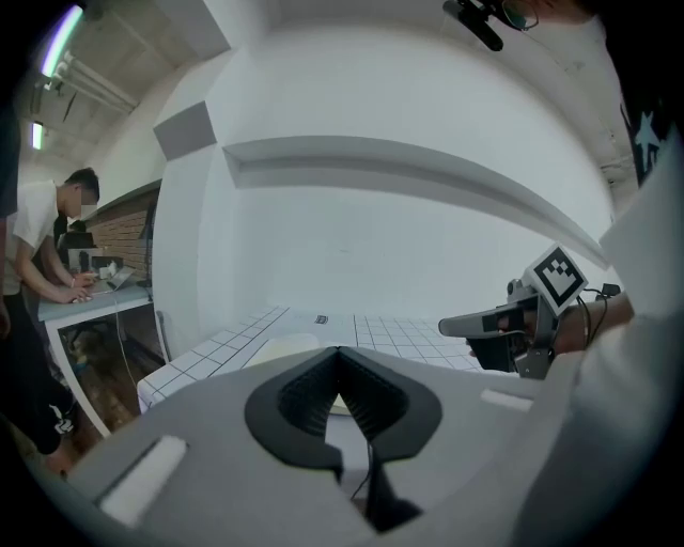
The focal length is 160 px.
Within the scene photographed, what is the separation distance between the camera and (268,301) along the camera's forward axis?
73.5cm

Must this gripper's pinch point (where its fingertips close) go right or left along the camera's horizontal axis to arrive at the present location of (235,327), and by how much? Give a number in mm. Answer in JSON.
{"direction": "left", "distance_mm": 353}

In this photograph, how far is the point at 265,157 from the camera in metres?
0.654

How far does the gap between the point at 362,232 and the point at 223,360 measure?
26.16 inches

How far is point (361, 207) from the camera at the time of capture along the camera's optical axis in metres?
0.692

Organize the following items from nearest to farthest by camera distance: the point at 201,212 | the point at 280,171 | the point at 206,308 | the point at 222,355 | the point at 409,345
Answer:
1. the point at 222,355
2. the point at 409,345
3. the point at 201,212
4. the point at 206,308
5. the point at 280,171

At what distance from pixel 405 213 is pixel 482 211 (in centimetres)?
46.9

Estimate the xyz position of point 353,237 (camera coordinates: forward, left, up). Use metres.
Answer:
(0.704, -0.053, 0.151)

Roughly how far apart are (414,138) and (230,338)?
0.950 metres

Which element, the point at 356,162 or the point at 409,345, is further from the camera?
the point at 356,162

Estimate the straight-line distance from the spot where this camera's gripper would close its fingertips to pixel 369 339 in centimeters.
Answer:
43.0

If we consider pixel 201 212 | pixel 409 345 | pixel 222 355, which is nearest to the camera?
pixel 222 355

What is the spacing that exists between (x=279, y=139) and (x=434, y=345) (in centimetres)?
97.3

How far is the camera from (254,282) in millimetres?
730

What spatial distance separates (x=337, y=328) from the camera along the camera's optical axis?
0.565 m

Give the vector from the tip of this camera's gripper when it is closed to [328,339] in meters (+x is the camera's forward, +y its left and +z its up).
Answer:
(0.366, 0.047, -0.156)

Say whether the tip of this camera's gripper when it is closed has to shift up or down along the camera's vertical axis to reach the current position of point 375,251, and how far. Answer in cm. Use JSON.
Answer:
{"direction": "up", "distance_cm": 14.3}

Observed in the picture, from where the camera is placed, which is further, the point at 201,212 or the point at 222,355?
the point at 201,212

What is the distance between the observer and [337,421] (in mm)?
199

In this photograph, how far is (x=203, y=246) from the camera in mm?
556

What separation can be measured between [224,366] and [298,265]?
507 millimetres

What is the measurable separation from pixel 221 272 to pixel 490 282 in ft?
4.578

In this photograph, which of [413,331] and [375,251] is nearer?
[413,331]

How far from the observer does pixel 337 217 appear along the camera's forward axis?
69.8 centimetres

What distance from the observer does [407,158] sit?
23.85 inches

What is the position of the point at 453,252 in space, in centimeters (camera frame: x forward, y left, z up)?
(69.7, -55.3, 9.4)

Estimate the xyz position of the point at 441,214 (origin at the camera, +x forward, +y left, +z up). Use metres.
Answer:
(0.685, -0.488, 0.279)
